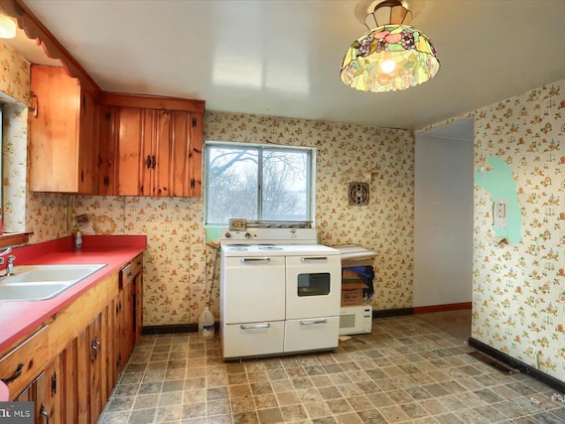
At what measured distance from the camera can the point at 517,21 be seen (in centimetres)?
150

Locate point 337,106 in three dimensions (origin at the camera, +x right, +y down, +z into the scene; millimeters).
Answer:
(526, -1012, 2798)

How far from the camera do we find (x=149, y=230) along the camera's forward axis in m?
2.90

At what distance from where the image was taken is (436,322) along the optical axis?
11.1ft

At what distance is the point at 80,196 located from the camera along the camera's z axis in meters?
2.76

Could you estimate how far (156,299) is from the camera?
2.94 meters

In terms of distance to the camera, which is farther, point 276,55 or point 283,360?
point 283,360

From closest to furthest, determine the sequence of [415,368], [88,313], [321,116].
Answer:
[88,313] → [415,368] → [321,116]

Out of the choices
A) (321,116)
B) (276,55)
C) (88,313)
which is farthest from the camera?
(321,116)

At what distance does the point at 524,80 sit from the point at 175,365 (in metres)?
3.48

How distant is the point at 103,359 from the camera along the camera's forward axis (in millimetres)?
1756

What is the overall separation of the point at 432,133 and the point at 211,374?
3.49 meters

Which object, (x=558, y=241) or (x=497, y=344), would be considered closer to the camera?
(x=558, y=241)

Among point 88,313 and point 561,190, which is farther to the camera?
point 561,190

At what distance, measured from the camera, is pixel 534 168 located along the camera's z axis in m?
2.30

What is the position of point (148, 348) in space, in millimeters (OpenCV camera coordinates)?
(-1210, 1228, 2631)

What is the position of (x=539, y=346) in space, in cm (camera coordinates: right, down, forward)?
(199, 104, 224)

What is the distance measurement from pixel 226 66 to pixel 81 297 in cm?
168

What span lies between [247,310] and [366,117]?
90.5 inches

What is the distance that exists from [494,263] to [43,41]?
370cm

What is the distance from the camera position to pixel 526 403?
1.97 metres

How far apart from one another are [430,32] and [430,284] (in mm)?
2998

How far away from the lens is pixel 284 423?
1.74 meters
